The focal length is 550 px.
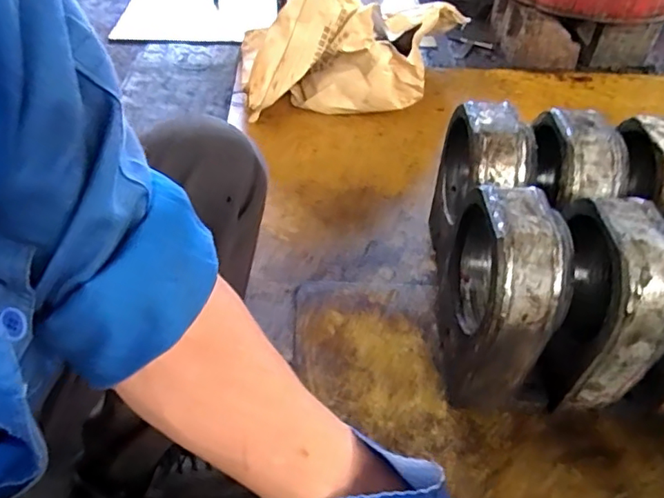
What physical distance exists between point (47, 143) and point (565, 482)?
0.80 meters

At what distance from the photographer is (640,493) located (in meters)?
0.78

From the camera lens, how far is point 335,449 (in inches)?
14.20

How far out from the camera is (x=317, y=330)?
0.95 m

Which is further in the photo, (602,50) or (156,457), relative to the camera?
(602,50)

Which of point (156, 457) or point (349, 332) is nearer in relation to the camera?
point (156, 457)

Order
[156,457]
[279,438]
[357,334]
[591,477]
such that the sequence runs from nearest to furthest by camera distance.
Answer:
[279,438]
[156,457]
[591,477]
[357,334]

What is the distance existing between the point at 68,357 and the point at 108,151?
133 mm

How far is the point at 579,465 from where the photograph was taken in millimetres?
804

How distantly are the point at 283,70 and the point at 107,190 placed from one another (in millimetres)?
1216

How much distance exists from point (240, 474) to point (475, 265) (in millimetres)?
592

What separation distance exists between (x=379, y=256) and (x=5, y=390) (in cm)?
92.4

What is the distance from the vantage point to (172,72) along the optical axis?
1.64 metres

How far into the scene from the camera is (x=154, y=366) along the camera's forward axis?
337 mm

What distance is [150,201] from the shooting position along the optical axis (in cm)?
32.7

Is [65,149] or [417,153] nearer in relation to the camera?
[65,149]

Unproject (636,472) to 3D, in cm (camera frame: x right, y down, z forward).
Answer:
(44.6, 32.7, 80.3)

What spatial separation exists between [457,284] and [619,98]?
1.20 meters

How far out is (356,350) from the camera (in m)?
0.92

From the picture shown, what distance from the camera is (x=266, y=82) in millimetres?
1375

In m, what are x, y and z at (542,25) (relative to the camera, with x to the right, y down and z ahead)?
(0.643, -0.681, 1.670)

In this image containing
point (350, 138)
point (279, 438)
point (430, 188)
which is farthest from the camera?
point (350, 138)

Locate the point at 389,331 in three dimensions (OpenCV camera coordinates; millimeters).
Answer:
(101, 145, 964)
